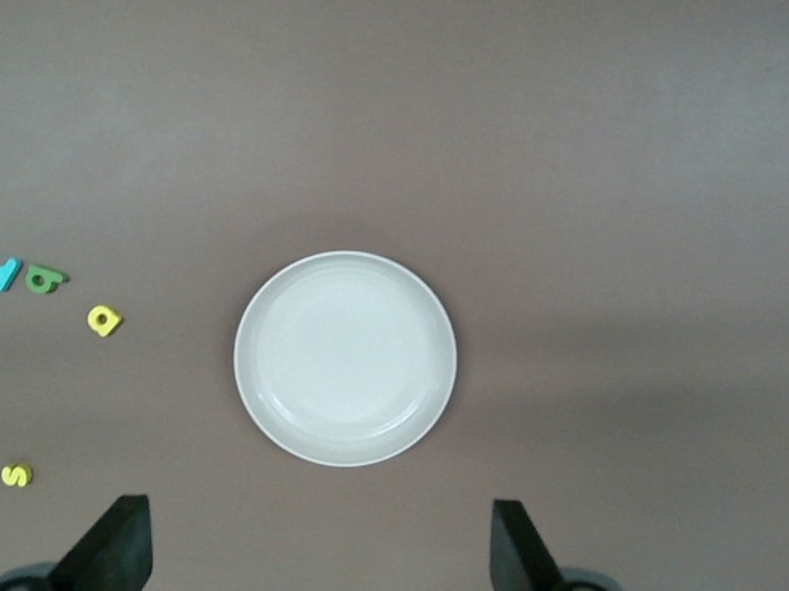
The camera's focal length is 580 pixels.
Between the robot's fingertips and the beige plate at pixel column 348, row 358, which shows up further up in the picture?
the beige plate at pixel column 348, row 358
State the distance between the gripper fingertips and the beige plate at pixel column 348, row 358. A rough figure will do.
37 cm
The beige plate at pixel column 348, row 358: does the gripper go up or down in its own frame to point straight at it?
down
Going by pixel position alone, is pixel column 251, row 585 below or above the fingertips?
below
